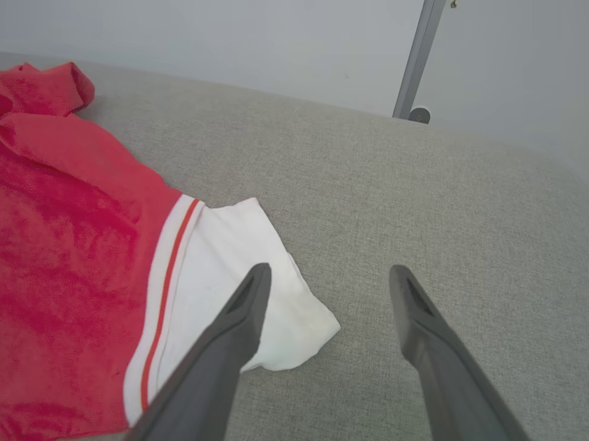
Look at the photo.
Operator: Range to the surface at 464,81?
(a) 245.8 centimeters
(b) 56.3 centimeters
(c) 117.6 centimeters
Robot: (b)
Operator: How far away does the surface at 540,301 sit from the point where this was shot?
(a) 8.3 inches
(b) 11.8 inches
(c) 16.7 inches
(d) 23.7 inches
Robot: (a)
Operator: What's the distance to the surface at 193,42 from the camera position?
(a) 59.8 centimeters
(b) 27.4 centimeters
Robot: (a)
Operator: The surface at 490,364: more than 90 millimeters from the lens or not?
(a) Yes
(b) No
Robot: (a)
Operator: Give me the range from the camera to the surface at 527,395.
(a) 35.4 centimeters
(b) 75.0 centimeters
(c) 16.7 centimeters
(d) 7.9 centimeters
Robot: (c)
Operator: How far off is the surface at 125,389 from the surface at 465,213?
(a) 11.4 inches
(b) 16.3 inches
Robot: (a)
